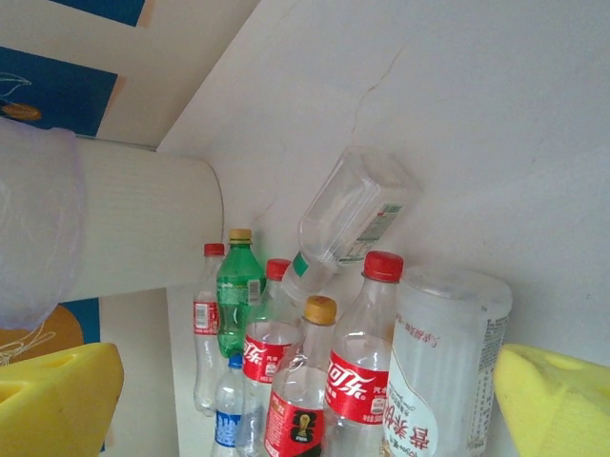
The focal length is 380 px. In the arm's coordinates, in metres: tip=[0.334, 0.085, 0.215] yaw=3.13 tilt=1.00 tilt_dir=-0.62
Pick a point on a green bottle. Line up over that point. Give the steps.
Green bottle: pixel (240, 280)
Going straight down, the gripper lands at: (582, 294)
Gap right in the picture ≈ -0.340 m
Gap up in the picture ≈ -0.018 m (measured in the arm's xy plane; from this camera angle, the point appears above the landing spot)
Picture right, in the arm's axes = (cos(yaw), sin(yaw)) = (cos(3.13), sin(3.13)) = (-1.000, 0.012)
Picture up, in the arm's axes = (-sin(yaw), cos(yaw)) = (-0.012, -1.000)
Move = gap right × picture right + gap up × picture up = -0.340 × (-1.000, 0.012) + (-0.018) × (-0.012, -1.000) = (0.340, 0.014) m
New position = tip + move = (0.334, 0.085) + (0.340, 0.014) = (0.674, 0.099) m
Length of the move = √(0.340² + 0.014²) = 0.340 m
Already lined up (within 0.02 m)? 0.340 ≥ 0.02, so no
